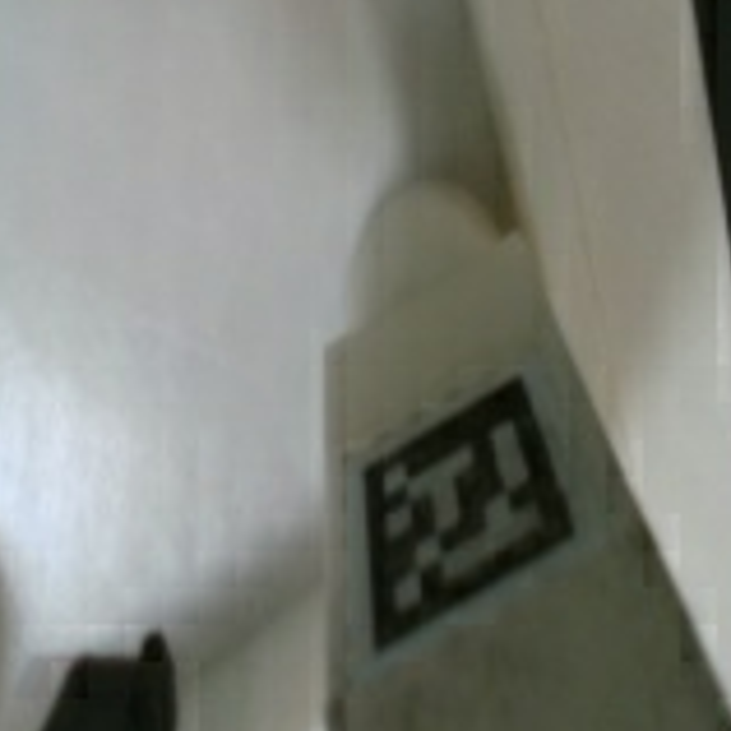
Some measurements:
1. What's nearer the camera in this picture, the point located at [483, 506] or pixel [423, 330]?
point located at [483, 506]
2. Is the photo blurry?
Yes, the photo is blurry.
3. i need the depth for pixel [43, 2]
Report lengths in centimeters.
11.8
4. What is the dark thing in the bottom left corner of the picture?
It is a blurry black object with a small raised tip, perhaps part of the gripper.
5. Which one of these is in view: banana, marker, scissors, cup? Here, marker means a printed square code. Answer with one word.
Marker
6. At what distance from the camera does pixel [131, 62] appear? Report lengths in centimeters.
12.1
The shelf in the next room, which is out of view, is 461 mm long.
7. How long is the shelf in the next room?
The shelf in the next room is 461 mm long.
